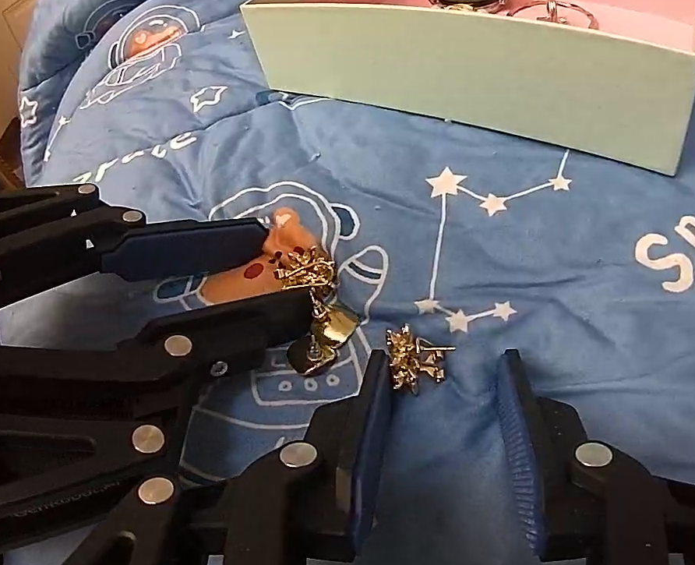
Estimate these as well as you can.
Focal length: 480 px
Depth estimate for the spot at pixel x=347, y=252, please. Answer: 15.0 centimetres
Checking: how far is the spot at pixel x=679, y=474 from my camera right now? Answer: 8.6 centimetres
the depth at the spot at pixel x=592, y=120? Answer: 13.8 centimetres
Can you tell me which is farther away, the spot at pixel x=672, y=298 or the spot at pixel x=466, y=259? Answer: The spot at pixel x=466, y=259
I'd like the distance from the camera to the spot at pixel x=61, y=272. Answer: 12.6 centimetres
